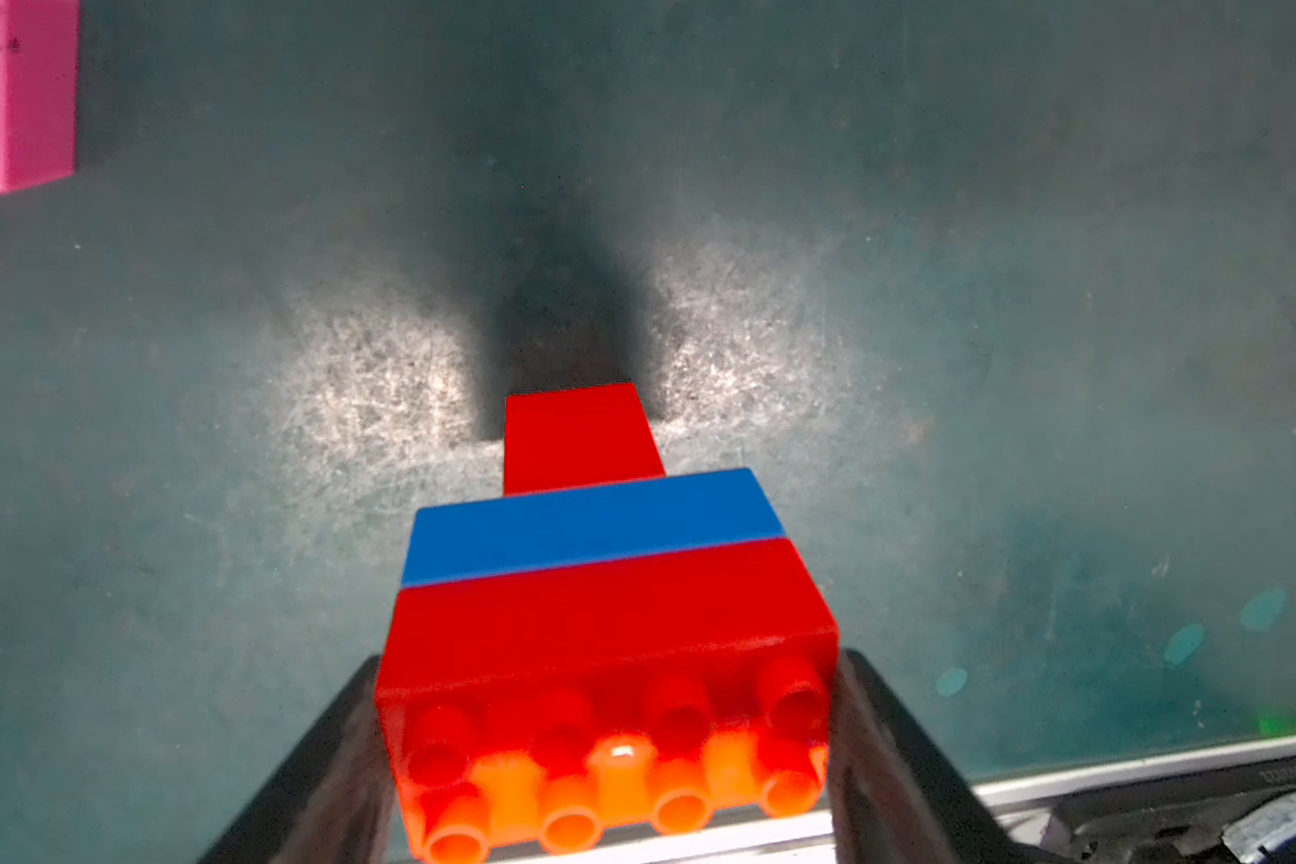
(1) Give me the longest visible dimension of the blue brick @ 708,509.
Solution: It's 56 mm long.
